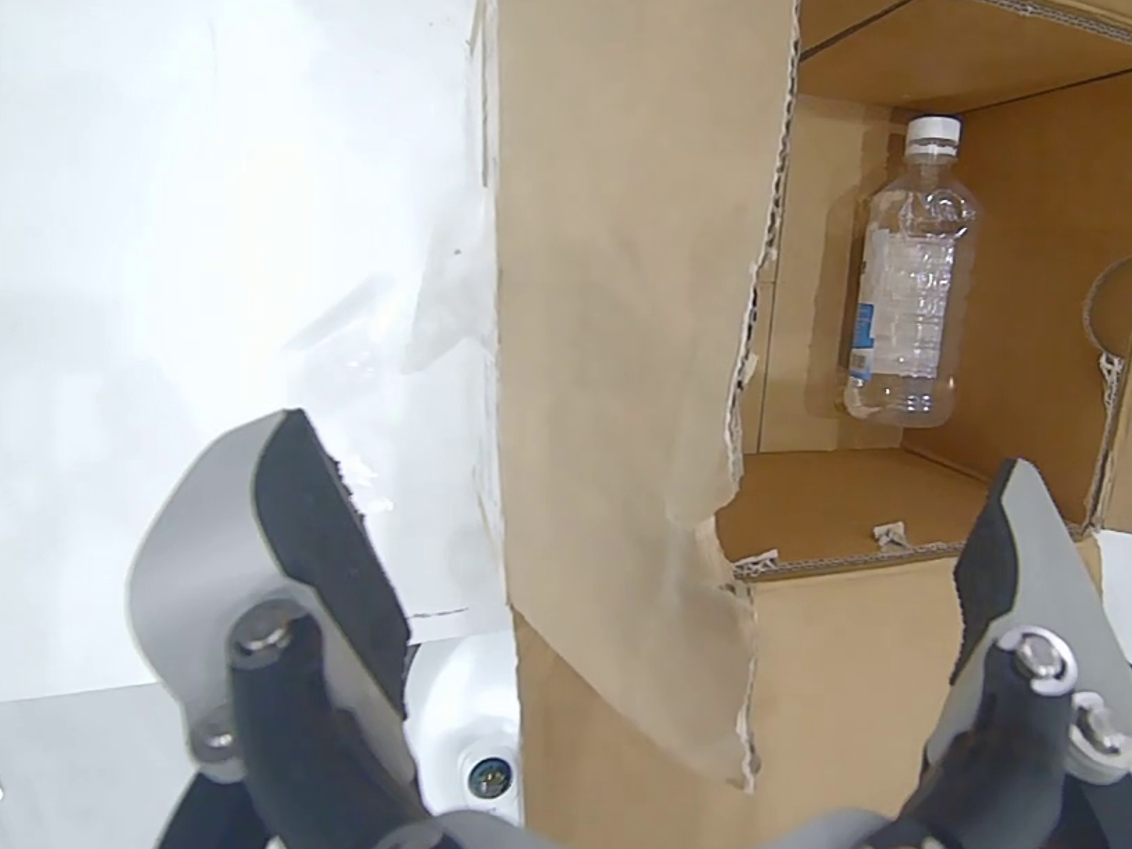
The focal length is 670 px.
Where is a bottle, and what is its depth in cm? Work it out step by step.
Pixel: (907, 291)
Endpoints: (889, 427), (935, 114)
Span in the image = √((935 − 889)² + (427 − 114)²) = 316 px
Actual span ≈ 18.8 cm
Distance from the camera = focal length × actual span / span in the image = 670 × 18.8 / 316 = 39.9 cm
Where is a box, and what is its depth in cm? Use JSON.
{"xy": [635, 181], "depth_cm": 14.5}
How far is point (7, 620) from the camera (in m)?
0.322
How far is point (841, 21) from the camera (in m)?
0.280
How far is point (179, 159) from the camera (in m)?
0.304
